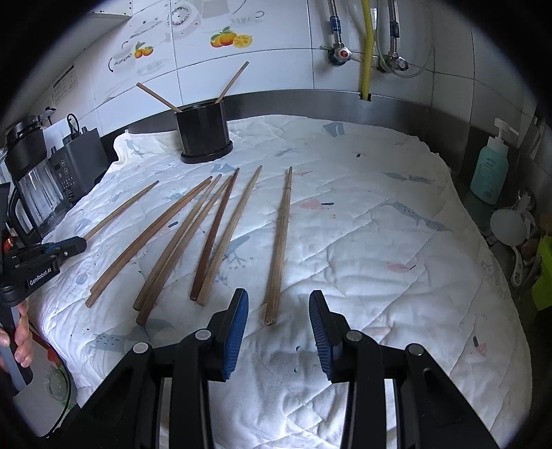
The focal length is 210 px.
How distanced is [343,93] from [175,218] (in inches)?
17.17

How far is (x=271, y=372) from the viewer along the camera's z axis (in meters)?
0.110

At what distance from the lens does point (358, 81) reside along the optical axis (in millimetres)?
375

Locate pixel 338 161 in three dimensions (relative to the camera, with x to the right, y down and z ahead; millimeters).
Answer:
(104, -130, 329)

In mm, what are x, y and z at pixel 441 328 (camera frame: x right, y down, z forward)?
(123, 68, 112)

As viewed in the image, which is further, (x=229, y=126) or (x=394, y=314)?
(x=229, y=126)

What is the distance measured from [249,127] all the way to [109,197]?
34.9 cm

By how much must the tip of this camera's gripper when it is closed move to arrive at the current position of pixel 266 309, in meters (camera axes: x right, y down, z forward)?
(-0.008, 0.013, 0.013)

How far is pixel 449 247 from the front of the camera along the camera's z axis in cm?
17.0

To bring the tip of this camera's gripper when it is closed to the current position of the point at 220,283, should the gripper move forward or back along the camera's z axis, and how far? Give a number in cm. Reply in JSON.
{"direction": "forward", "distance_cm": 3.6}

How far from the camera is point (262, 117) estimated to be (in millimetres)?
434

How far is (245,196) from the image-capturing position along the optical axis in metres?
0.257

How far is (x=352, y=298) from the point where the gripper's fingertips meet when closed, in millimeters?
57

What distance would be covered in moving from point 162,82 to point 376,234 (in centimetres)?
60.0

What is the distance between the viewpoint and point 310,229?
20.3 centimetres

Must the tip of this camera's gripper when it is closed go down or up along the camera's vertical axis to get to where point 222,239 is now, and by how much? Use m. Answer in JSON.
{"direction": "up", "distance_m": 0.036}

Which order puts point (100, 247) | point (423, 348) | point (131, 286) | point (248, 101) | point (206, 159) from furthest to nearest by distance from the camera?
point (248, 101) > point (206, 159) > point (100, 247) > point (131, 286) > point (423, 348)

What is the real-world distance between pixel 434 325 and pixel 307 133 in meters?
0.424

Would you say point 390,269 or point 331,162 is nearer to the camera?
point 390,269

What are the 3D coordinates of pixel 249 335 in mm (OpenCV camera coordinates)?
(-19, 65, 131)

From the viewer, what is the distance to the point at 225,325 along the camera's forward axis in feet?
0.273

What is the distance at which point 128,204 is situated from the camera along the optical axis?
0.285 meters

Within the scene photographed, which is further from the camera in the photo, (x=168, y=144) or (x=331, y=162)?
(x=168, y=144)

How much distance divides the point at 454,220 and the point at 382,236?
0.421ft

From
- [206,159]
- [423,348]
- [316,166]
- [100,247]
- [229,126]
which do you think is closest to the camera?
[423,348]

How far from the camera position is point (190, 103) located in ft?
1.407

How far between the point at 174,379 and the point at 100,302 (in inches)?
6.92
